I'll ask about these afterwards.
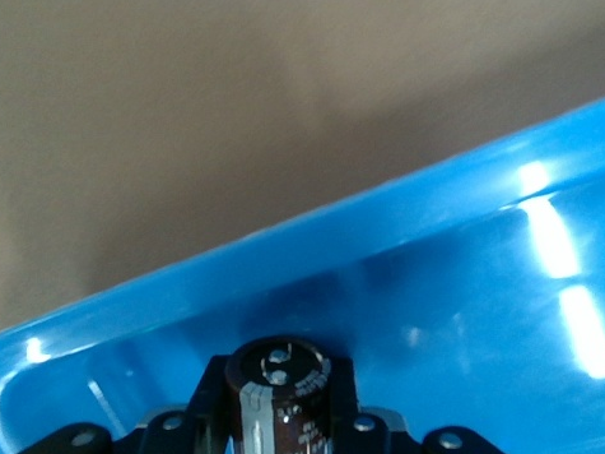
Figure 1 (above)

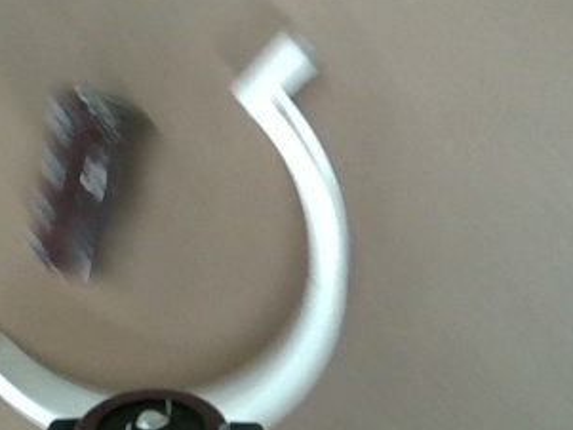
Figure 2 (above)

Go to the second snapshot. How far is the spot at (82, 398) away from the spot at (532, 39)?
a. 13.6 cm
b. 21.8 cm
b
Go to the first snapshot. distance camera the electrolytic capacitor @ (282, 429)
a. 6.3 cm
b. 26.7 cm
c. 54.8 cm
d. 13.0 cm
d
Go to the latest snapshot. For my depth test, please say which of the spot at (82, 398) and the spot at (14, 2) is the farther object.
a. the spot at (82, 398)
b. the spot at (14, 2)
a
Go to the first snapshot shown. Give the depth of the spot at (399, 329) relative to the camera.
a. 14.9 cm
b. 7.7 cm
a
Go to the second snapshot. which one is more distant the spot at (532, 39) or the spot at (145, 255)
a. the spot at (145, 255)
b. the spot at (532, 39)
a
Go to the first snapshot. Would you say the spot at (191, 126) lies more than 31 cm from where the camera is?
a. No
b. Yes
a
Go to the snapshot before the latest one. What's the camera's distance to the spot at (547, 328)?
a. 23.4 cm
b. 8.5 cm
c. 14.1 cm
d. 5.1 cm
c
